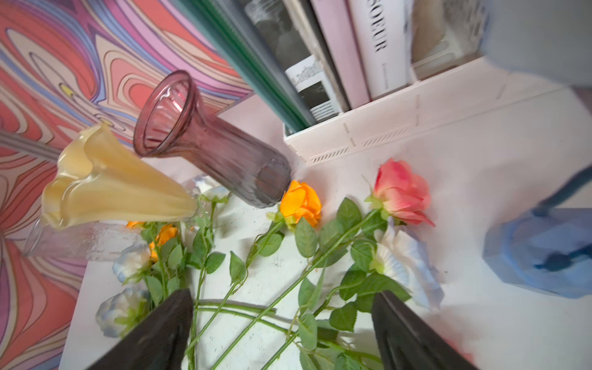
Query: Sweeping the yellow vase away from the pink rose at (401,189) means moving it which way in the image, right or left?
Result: Left.
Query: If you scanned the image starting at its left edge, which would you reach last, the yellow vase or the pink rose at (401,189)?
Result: The pink rose.
